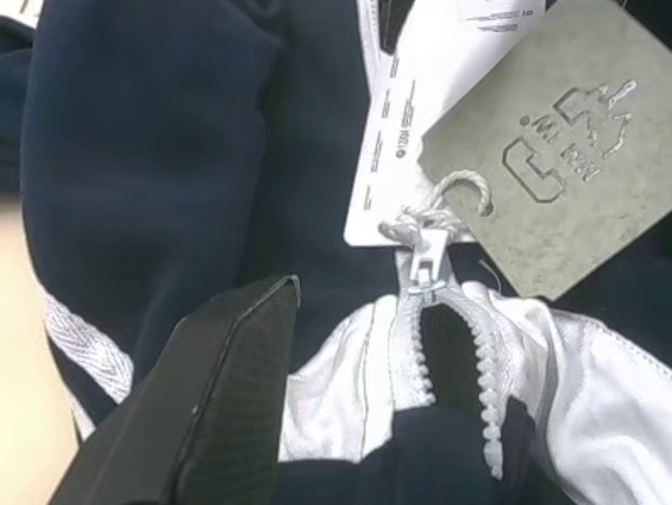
Query: the grey card tag seen at 593,131 how wide
Result: approximately 7.1 centimetres
